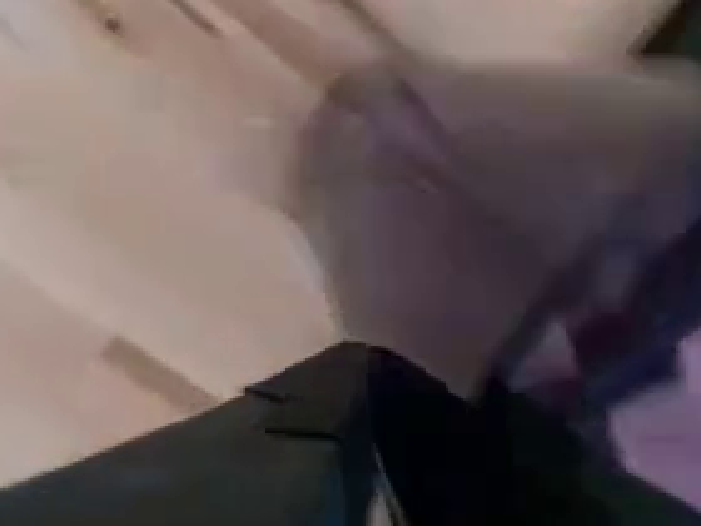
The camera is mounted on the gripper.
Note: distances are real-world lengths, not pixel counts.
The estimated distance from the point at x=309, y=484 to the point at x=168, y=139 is 6.4 inches.
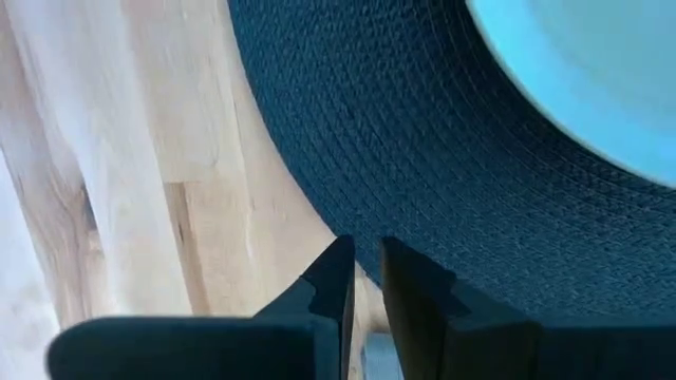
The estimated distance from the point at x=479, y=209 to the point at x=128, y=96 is 6.5 inches.
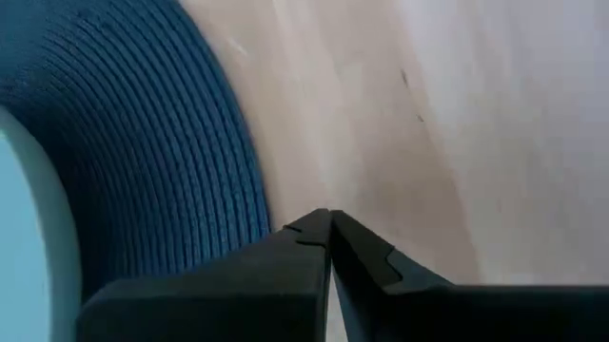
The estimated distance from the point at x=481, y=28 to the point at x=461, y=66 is 0.5 inches.
